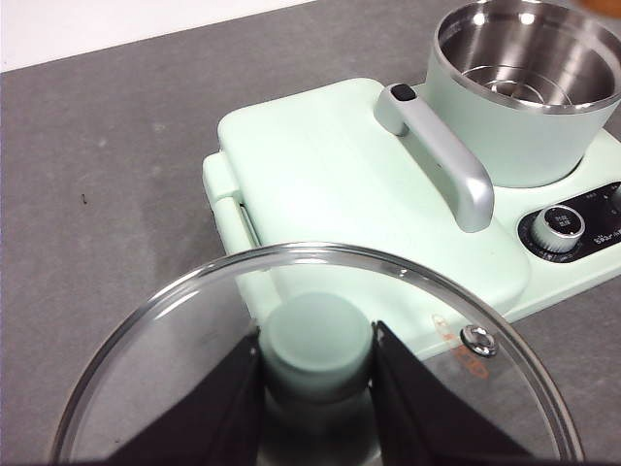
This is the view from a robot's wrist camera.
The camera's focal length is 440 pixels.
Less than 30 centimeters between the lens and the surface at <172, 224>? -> No
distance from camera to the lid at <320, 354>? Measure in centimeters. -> 10.0 centimeters
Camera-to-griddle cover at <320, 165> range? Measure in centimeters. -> 35.8 centimeters
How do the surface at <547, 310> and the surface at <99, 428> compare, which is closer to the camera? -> The surface at <99, 428>
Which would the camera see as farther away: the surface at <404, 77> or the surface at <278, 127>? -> The surface at <404, 77>
